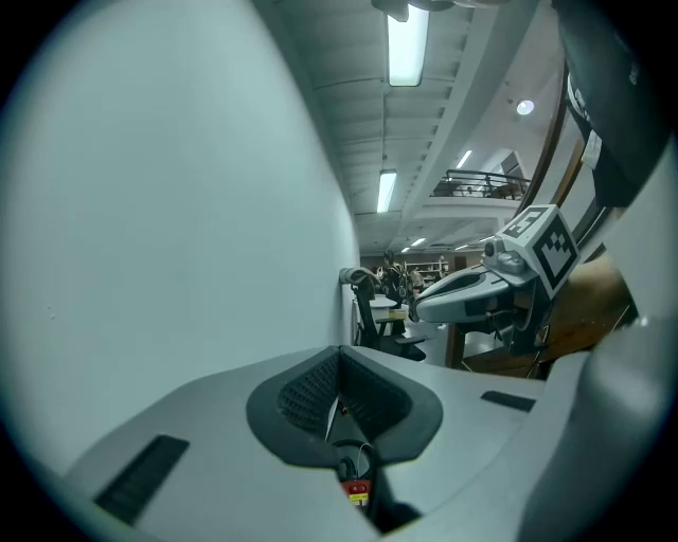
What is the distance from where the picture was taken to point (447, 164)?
1.534 m

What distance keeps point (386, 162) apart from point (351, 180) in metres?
0.586

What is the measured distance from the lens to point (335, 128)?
134.3 cm

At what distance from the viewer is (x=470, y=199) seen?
2.816 metres

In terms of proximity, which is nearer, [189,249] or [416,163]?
[189,249]

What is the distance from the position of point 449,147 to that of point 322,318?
2125 millimetres

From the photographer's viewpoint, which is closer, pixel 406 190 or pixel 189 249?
pixel 189 249

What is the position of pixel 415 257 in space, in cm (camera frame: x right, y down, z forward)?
(212.5, -33.4, 410.7)

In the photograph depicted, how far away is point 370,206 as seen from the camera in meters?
3.023

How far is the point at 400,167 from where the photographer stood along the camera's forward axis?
1938 mm

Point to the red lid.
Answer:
(358, 490)

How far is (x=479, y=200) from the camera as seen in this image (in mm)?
2758

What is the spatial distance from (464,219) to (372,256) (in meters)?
2.426

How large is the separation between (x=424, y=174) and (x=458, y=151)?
0.579 metres

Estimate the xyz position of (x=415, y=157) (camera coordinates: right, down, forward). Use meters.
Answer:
(1.019, -1.480, 1.718)

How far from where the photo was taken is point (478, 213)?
2.823 meters

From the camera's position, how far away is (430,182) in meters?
1.916

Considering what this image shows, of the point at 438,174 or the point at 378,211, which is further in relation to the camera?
the point at 378,211
